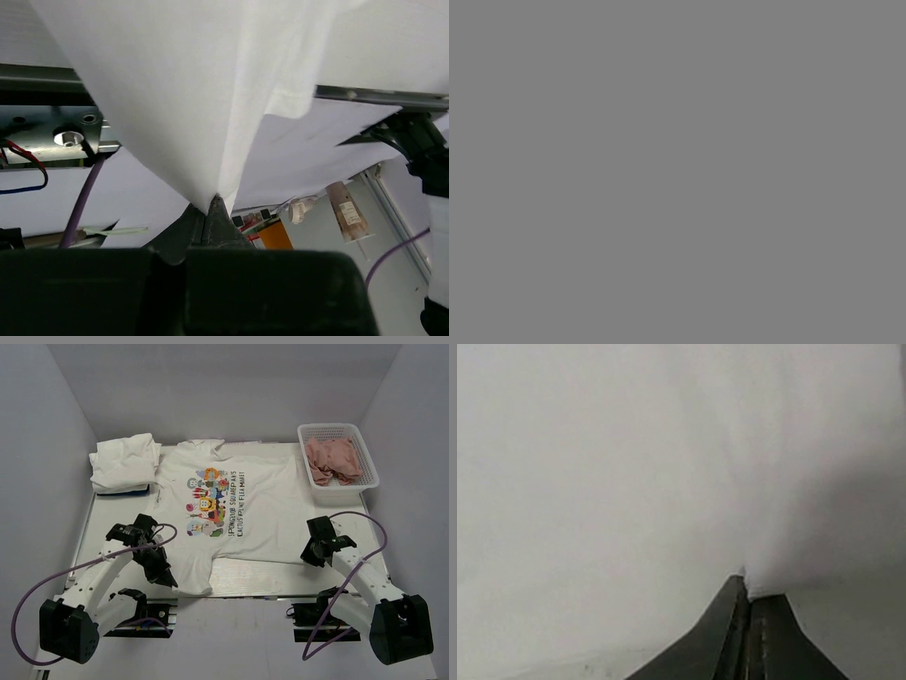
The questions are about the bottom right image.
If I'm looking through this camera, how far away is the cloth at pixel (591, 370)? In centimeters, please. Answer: 14.5 centimeters
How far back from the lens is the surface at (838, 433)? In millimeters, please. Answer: 136 millimeters
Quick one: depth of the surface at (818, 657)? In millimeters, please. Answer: 92 millimeters
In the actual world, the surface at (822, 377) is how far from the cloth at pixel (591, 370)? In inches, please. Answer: 2.0 inches
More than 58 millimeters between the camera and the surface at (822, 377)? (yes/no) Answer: yes
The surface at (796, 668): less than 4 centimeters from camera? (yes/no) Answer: no
